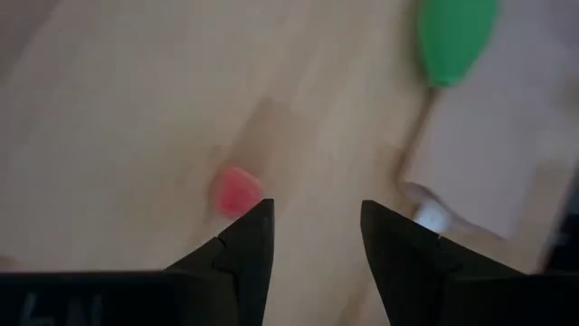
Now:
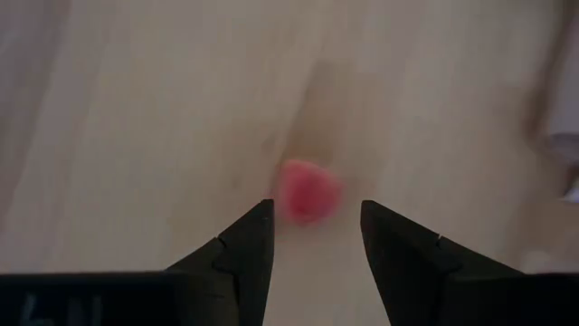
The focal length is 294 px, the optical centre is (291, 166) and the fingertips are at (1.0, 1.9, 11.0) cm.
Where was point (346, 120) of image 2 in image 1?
[278, 145]
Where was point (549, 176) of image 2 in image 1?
[402, 209]
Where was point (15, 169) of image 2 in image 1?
out of view
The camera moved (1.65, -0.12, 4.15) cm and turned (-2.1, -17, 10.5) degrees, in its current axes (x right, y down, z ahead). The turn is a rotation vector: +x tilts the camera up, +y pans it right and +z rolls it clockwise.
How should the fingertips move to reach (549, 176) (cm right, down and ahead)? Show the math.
Match in image 1: (402, 209)
Lens distortion: small, but the point shifts too little to triangulate reliably
Depth by eye ≈ 15.7 cm
Right of the camera ≈ 14.0 cm
Down from the camera ≈ 0.5 cm
From the fingertips = (right, down, depth) - fingertips = (14.0, 0.5, 15.7) - (1.0, 1.9, 11.0) = (13.0, -1.4, 4.7) cm
Between the fingers? no
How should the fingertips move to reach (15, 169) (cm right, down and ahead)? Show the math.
Match in image 1: out of view, so can't triangulate
Depth by eye ≈ 13.1 cm
Right of the camera ≈ -12.5 cm
Down from the camera ≈ 0.2 cm
From the fingertips = (right, down, depth) - fingertips = (-12.5, 0.2, 13.1) - (1.0, 1.9, 11.0) = (-13.5, -1.7, 2.1) cm
Between the fingers? no
